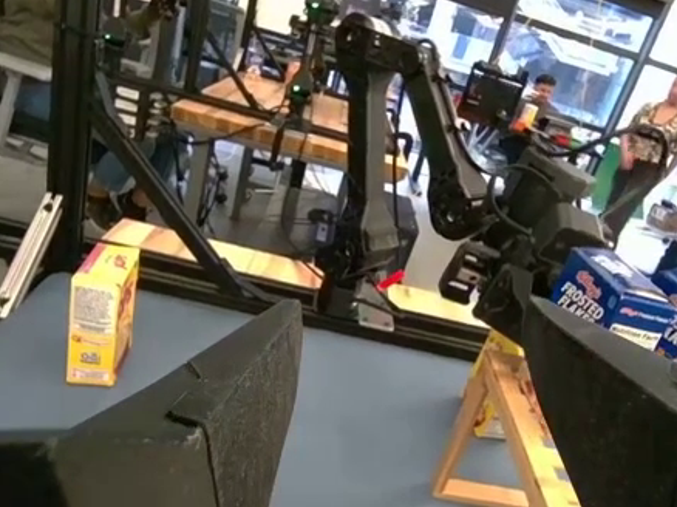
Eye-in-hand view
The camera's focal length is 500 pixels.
Operator: Q: lateral offset of the blue cereal box seen at <605, 291> from the end effector's fingertips.
Robot: 13.8 centimetres to the right to line up with the blue cereal box seen at <605, 291>.
Operator: Is the tool tip left of the yellow box seen at <104, 282>?
Robot: No
Operator: Where along the depth axis is the yellow box seen at <104, 282>, counting from the camera?
Robot: That's 44.9 centimetres.
